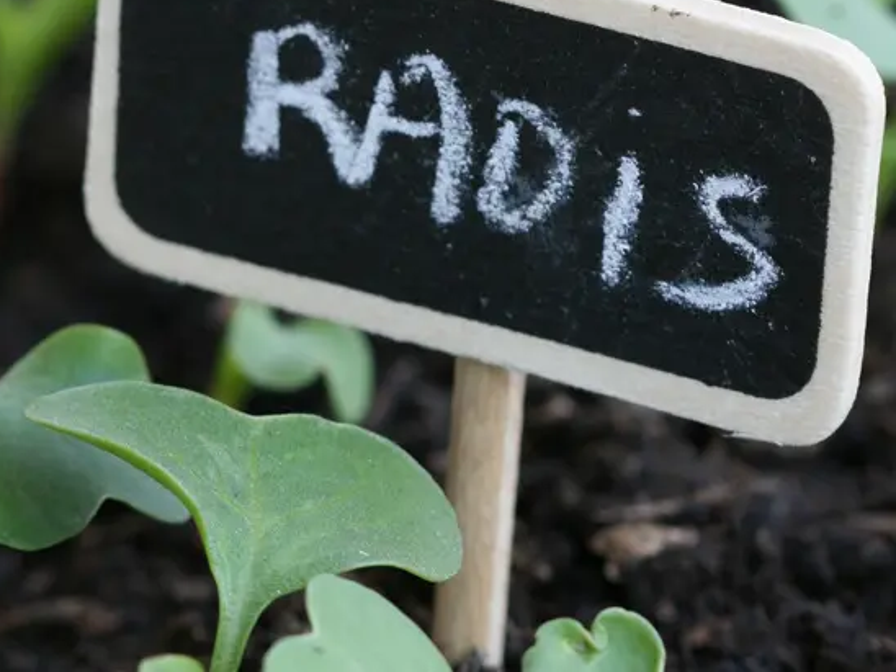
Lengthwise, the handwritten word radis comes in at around five centimetres.
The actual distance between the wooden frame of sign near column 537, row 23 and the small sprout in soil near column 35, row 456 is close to six centimetres.
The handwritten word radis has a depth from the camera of twenty-four centimetres.
